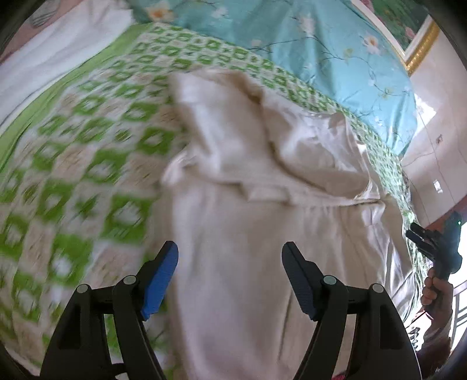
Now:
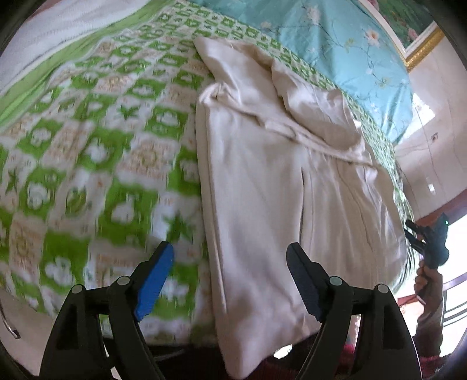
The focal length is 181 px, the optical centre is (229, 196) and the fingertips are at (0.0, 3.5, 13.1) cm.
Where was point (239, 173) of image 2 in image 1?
[211, 282]
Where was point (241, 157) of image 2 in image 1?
[216, 255]
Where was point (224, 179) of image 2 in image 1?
[192, 295]
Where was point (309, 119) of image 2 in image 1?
[308, 170]
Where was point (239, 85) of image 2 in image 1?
[218, 141]
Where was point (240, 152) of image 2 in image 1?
[214, 249]
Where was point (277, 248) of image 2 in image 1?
[252, 352]
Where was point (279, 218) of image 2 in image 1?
[257, 323]
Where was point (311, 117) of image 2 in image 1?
[310, 165]
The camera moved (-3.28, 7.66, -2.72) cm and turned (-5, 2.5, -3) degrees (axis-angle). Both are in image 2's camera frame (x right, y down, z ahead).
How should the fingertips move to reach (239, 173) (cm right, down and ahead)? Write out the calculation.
In image 1: (211, 282)
Lens distortion: too large to triangulate
Depth ≈ 16.1 cm
Right of the camera = (x - centre x) × depth / focal length = (239 - 229) × 16.1 / 181 = 0.9 cm
Down from the camera = (y - centre y) × depth / focal length = (173 - 196) × 16.1 / 181 = -2.0 cm
Offset = (right, down, depth) - fingertips = (0.9, -2.0, 16.1) - (0.0, 3.5, 13.1) = (0.9, -5.5, 3.0) cm
If I closed now, would that point be between the fingertips? no
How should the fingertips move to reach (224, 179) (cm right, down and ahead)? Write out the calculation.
In image 1: (192, 295)
Lens distortion: too large to triangulate
Depth ≈ 15.2 cm
Right of the camera = (x - centre x) × depth / focal length = (224 - 229) × 15.2 / 181 = -0.4 cm
Down from the camera = (y - centre y) × depth / focal length = (179 - 196) × 15.2 / 181 = -1.4 cm
Offset = (right, down, depth) - fingertips = (-0.4, -1.4, 15.2) - (0.0, 3.5, 13.1) = (-0.4, -4.9, 2.1) cm
If I closed now, would that point be between the fingertips? no
